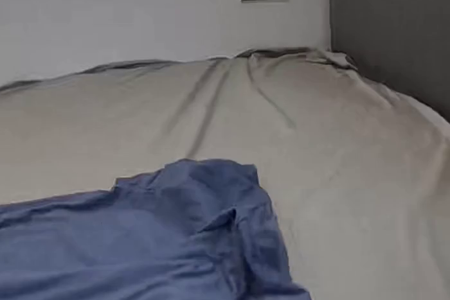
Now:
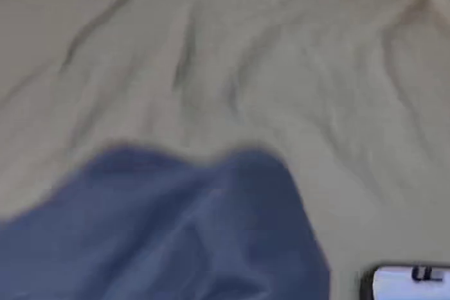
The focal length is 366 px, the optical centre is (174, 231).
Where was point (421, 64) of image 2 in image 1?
out of view
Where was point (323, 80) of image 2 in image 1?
[382, 264]
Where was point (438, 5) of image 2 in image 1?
out of view
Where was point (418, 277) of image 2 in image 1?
out of view
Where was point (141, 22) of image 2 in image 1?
hidden
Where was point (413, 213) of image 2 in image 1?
out of view
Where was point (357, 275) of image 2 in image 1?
out of view
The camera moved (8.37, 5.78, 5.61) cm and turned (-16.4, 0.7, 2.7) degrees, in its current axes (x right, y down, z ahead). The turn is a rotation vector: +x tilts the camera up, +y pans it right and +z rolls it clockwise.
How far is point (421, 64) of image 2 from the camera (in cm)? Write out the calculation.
In image 1: out of view, so can't triangulate
Depth: about 29.4 cm
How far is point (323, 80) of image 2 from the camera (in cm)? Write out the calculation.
In image 1: (382, 264)
Lens distortion: too large to triangulate
Depth: about 29.0 cm
